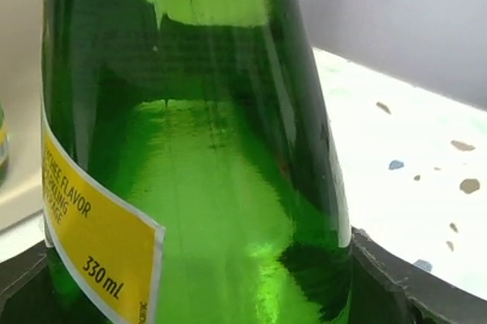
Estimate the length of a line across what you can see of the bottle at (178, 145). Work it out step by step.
Physical size ~ 5.2 cm
Opposite edges: (44, 148), (332, 143)
Apparent size = sqrt((332 - 44)**2 + (148 - 143)**2) = 288 px
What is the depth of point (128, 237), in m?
0.075
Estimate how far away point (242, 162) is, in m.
0.076
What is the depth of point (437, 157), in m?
0.364
